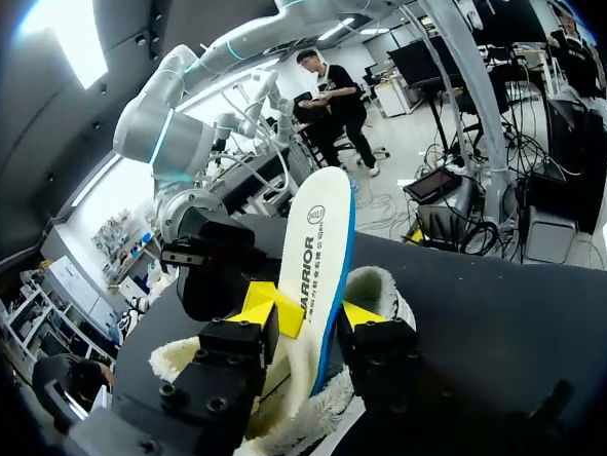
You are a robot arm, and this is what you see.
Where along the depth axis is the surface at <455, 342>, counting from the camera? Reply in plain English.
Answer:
The distance between the lens and the surface at <455, 342> is 112 millimetres.
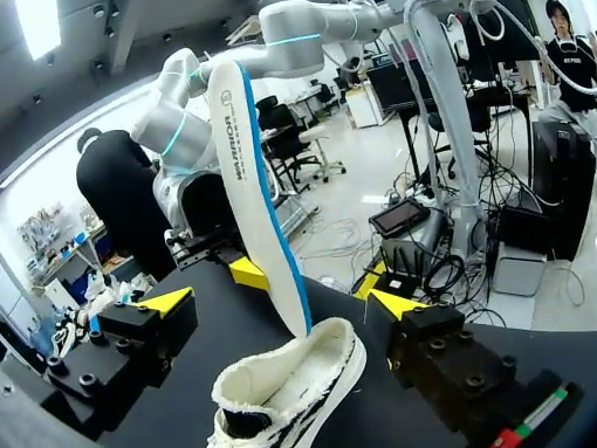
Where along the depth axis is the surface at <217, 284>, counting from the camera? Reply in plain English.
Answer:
The distance between the lens and the surface at <217, 284> is 525 millimetres.
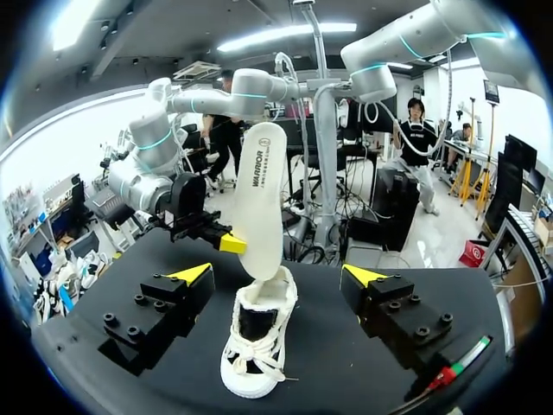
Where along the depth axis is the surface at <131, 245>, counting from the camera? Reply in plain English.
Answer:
The distance between the lens and the surface at <131, 245> is 512 millimetres.
